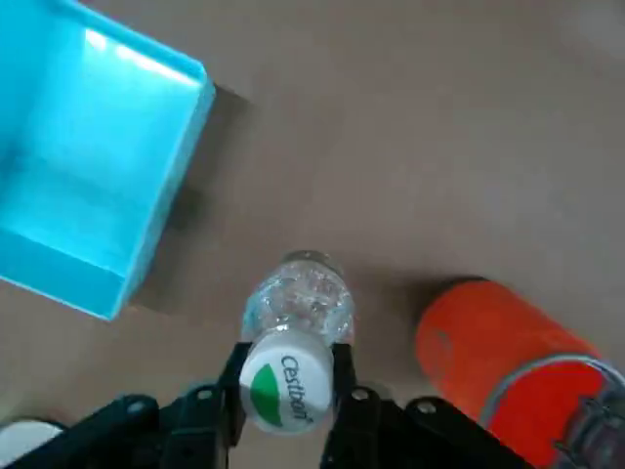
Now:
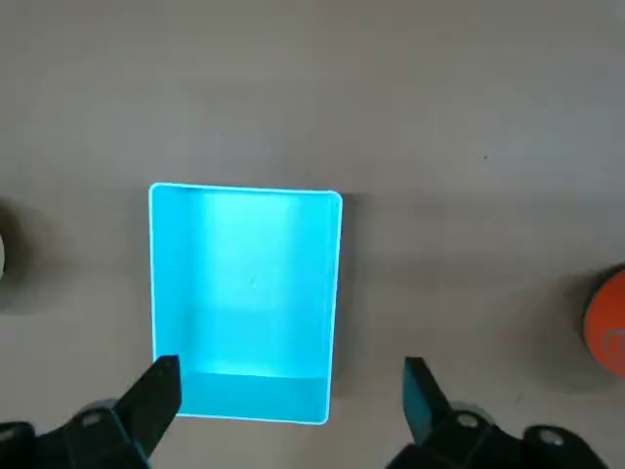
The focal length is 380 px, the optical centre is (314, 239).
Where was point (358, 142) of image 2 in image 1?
[261, 36]
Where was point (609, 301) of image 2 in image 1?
[443, 299]
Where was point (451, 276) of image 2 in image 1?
[308, 220]
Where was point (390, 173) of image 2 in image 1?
[282, 85]
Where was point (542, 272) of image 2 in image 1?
[397, 251]
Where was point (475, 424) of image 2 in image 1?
on the gripper
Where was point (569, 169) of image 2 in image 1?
[459, 159]
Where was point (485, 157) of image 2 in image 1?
[384, 111]
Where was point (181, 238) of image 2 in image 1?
[16, 55]
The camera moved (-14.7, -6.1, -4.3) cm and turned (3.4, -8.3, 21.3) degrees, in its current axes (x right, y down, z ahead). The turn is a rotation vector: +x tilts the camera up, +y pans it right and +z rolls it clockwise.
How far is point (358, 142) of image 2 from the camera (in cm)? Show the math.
Match in image 1: (261, 36)
Lens distortion: small
With the camera's turn undone = (261, 36) rotated by (-3.4, 8.3, -21.3) degrees = (253, 89)
Disparity in x = 253 - 358 = -105 px
Pixels from centre = 253 - 314 = -61 px
Depth = (focal length × move right - pixels from centre × move ahead) / disparity = (380 × (-14.7) - (-61) × (-4.3)) / (-105) = (-5586 - 262.3) / (-105) = -5848.3 / (-105) = 55.7 cm
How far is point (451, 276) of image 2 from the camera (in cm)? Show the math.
Match in image 1: (308, 220)
Lens distortion: small
With the camera's turn undone = (308, 220) rotated by (-3.4, 8.3, -21.3) degrees = (360, 235)
Disparity in x = 360 - 451 = -91 px
Pixels from centre = 360 - 314 = 46 px
Depth = (focal length × move right - pixels from centre × move ahead) / disparity = (380 × (-14.7) - 46 × (-4.3)) / (-91) = (-5586 - (-197.8)) / (-91) = -5388.2 / (-91) = 59.2 cm
